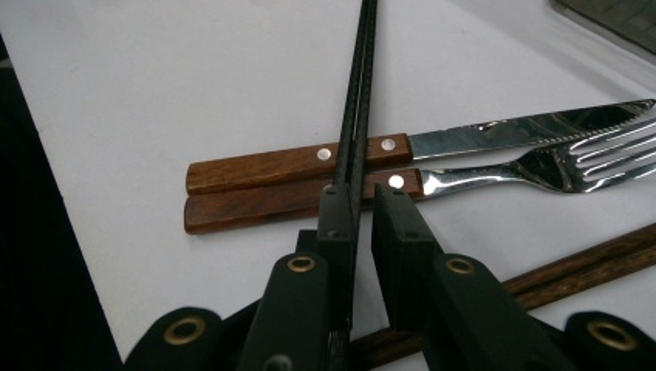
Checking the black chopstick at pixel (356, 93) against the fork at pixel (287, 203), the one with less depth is the fork.
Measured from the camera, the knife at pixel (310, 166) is 139mm away.
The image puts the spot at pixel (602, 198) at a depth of 130mm.
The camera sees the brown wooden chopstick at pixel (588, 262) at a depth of 118mm.
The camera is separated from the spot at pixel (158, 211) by 149mm.
